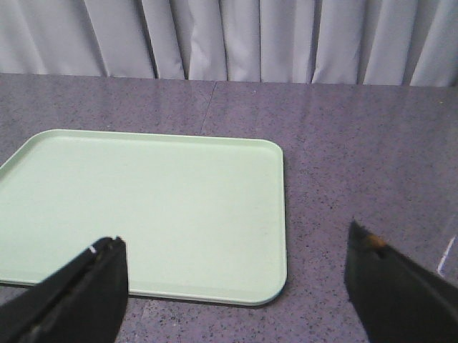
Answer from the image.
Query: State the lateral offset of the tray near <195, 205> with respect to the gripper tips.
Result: Something like 4.3 cm to the left.
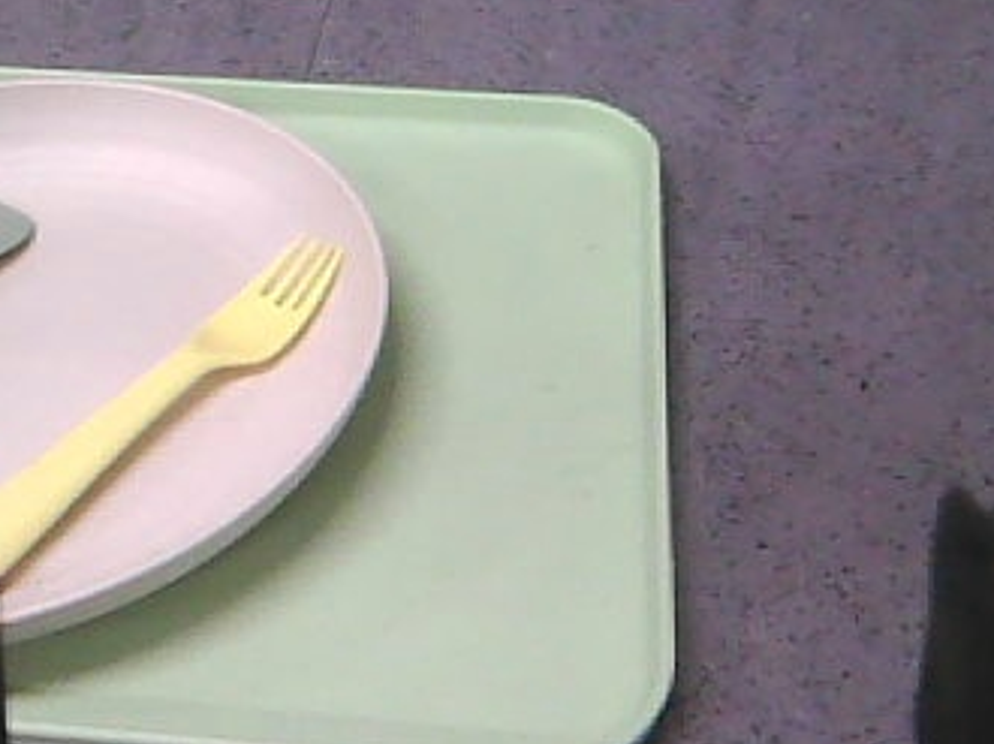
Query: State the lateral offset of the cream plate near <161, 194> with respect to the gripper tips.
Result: Something like 9.0 cm to the left.
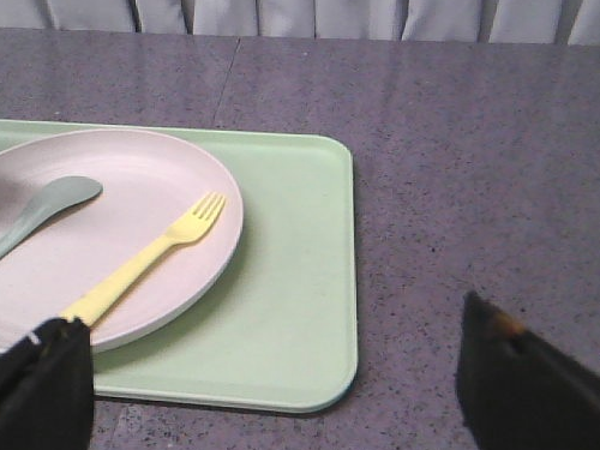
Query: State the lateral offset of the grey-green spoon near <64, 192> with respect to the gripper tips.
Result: Something like 15.2 cm to the left.
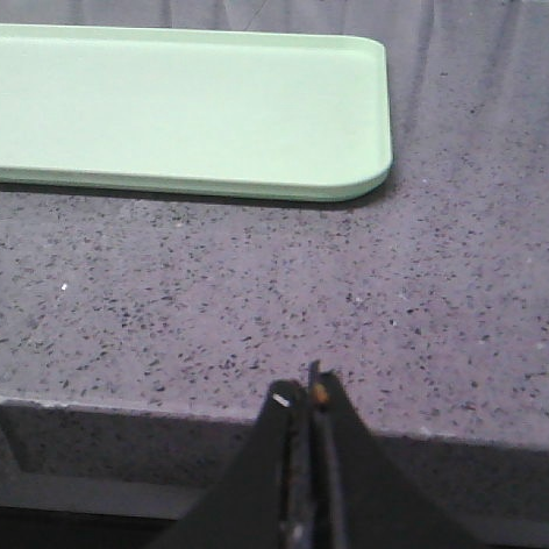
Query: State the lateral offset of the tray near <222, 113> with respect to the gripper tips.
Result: Something like 5.1 cm to the left.
